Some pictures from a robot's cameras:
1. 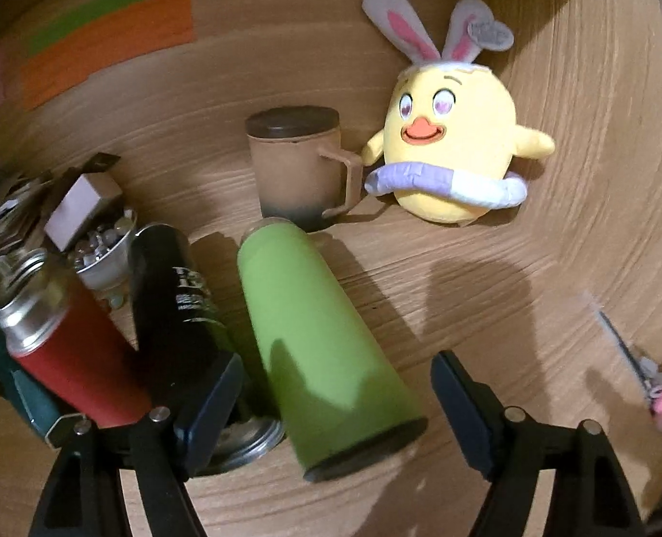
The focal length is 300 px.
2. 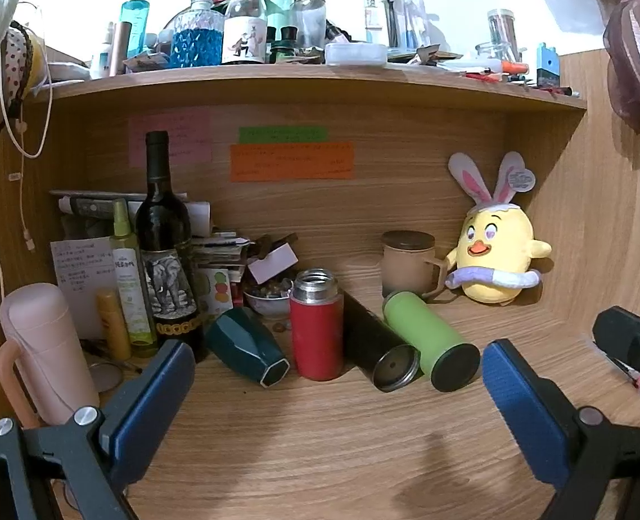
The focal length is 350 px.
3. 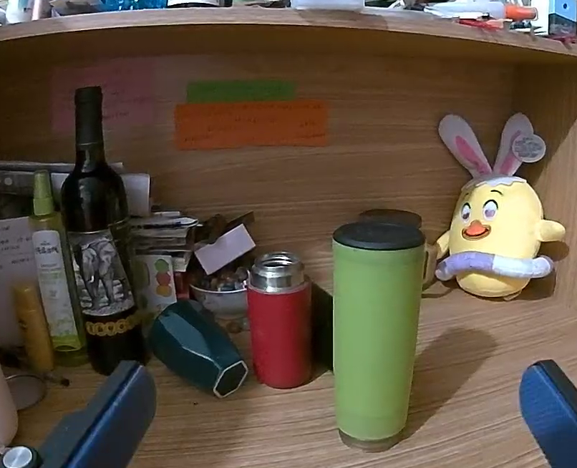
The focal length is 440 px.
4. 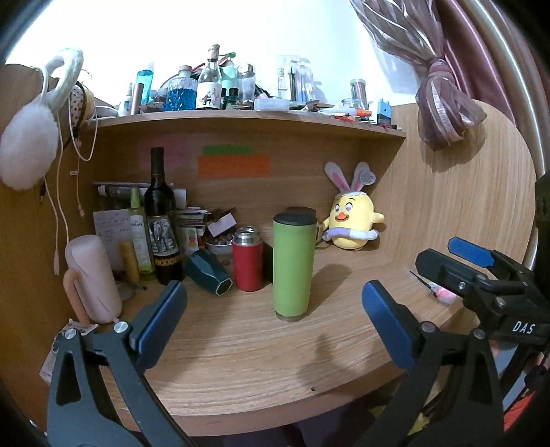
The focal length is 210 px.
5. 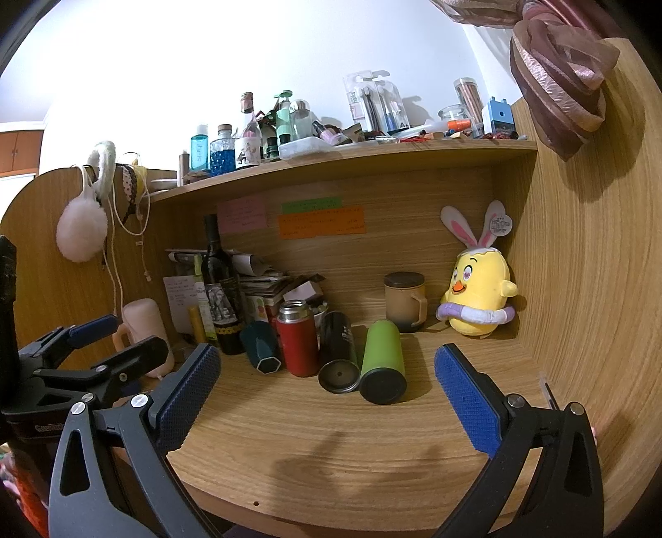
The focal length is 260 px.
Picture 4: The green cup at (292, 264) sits 0.301 m from the camera.
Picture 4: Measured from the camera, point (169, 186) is 0.413 m away.
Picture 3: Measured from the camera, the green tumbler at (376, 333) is 0.292 m away.
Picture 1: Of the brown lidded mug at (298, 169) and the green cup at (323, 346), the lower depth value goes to the green cup.
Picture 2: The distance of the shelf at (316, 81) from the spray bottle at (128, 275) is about 0.330 m.
